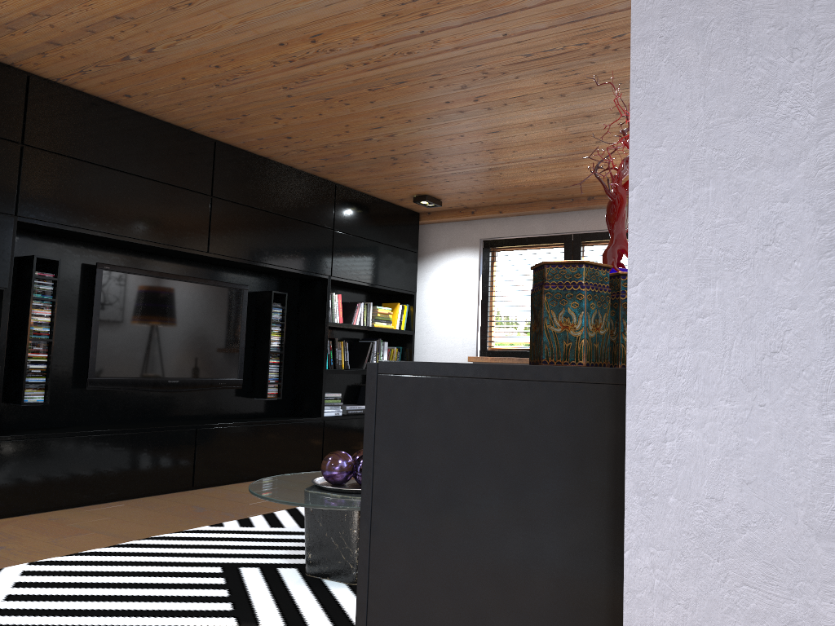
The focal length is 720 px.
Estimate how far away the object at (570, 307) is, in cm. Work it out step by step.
Edges: (570, 260), (570, 365)
True size ≈ 13.7 cm
Size in pixels = 365 - 260 = 105 px
Distance = focal length × true size / size in pixels = 720 × 13.7 / 105 = 93.9 cm
